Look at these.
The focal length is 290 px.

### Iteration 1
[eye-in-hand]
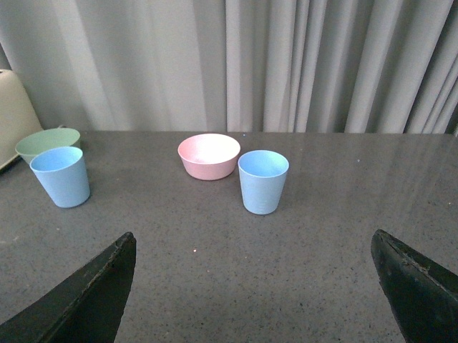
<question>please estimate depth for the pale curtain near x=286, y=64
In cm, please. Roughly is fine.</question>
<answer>60 centimeters</answer>
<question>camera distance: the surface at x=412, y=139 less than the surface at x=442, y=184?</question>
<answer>No</answer>
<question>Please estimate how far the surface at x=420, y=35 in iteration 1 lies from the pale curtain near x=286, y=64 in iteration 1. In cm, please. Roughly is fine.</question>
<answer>27 centimeters</answer>

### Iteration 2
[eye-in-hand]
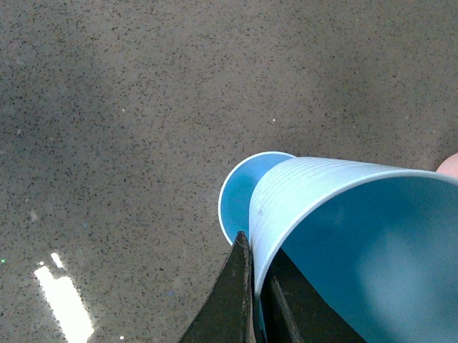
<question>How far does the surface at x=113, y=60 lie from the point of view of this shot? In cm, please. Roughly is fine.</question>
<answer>27 centimeters</answer>
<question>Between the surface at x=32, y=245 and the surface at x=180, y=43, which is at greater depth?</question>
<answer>The surface at x=180, y=43</answer>
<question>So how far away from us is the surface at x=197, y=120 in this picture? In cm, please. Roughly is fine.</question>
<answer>27 centimeters</answer>
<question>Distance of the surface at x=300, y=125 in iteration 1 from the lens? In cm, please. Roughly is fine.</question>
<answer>70 centimeters</answer>
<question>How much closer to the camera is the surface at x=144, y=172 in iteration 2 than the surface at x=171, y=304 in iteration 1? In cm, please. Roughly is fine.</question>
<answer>7 centimeters</answer>
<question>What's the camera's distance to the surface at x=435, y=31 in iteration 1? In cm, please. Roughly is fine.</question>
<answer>55 centimeters</answer>
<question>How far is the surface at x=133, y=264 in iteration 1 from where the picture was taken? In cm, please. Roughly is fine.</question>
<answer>10 centimeters</answer>
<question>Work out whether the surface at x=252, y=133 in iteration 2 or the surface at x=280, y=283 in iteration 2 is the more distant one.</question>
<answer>The surface at x=252, y=133 in iteration 2</answer>
